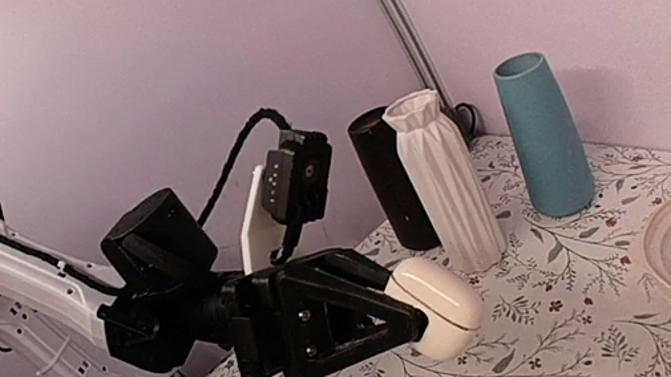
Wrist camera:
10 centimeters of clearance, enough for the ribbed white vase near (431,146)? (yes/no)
Yes.
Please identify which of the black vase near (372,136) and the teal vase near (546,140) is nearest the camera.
teal vase
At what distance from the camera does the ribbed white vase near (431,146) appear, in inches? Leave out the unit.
19.3
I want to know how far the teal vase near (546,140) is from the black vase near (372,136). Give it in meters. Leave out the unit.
0.227
